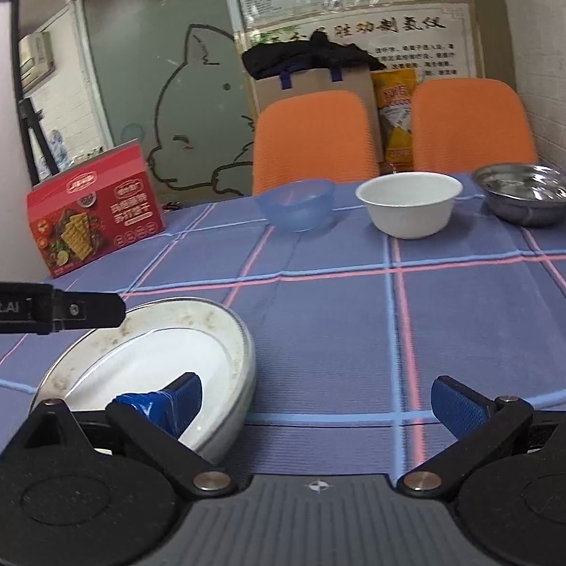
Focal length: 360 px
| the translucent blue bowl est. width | 8.7 centimeters. |
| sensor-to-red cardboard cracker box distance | 49.2 centimeters. |
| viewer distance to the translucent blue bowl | 40.6 centimeters. |
